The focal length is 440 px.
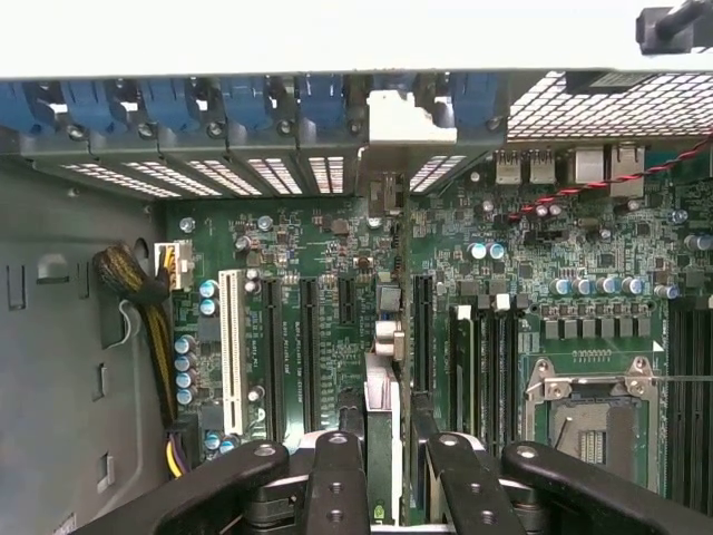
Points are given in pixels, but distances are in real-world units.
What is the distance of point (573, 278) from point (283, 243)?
0.161 meters

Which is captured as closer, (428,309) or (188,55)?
(188,55)

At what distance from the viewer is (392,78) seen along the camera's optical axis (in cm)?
11.8

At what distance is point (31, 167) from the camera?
0.462 ft

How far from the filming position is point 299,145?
13.0 cm

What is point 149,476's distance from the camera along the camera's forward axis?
0.221 m

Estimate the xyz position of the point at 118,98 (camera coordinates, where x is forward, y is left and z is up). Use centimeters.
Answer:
(11.8, 6.5, 4.8)

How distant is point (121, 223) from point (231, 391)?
3.86 inches

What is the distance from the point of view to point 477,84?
11.3 centimetres

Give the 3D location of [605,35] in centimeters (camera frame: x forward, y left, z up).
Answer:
(8.9, -5.1, 4.9)

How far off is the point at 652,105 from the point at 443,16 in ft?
0.370

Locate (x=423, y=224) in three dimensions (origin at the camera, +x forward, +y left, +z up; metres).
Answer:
(0.239, -0.037, 0.026)

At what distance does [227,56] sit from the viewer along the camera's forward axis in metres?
0.086

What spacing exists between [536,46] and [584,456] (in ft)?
0.771

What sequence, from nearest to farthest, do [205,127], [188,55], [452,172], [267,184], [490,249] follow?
[188,55] → [205,127] → [452,172] → [267,184] → [490,249]

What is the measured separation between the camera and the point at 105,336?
185mm

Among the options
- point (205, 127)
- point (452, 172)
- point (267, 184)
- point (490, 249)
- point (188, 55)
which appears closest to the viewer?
point (188, 55)

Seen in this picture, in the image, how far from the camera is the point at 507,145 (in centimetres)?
20.8

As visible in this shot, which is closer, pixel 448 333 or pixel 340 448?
pixel 340 448

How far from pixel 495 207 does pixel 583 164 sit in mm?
47

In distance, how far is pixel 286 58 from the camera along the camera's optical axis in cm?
8.7

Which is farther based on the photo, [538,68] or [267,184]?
[267,184]

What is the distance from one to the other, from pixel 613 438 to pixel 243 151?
24.7cm
